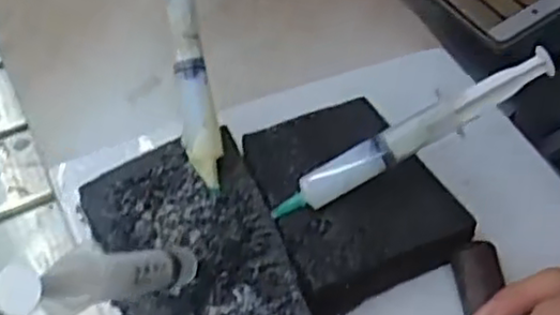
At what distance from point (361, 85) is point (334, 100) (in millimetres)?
19

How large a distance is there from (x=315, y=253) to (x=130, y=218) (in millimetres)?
91

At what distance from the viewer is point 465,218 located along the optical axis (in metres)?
0.358

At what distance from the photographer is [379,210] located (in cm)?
35.9

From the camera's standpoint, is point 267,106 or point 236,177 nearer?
point 236,177

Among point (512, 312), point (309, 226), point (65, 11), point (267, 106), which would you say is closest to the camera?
point (512, 312)

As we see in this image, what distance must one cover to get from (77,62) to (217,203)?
16.7 cm

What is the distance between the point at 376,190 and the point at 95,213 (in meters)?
0.136

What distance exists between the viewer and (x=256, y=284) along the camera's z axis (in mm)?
340

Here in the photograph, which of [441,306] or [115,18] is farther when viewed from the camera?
[115,18]

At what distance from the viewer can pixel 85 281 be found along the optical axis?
256 millimetres

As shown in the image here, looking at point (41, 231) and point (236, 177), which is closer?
point (236, 177)

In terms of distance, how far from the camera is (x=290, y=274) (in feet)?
1.108

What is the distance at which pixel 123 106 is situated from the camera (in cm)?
44.8

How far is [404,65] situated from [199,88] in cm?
14.6

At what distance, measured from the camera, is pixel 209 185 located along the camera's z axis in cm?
36.8

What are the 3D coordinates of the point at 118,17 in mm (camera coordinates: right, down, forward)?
(-102, -89, 483)

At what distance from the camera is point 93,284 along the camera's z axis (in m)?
0.258

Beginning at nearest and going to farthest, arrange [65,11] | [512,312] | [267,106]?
1. [512,312]
2. [267,106]
3. [65,11]

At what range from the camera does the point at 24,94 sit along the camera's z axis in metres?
0.475

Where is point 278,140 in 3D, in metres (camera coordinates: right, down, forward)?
(0.000, -0.009, 0.389)

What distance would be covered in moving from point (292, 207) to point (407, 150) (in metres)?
0.061

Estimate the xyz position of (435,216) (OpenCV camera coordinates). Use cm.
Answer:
(7.6, 2.9, 35.8)
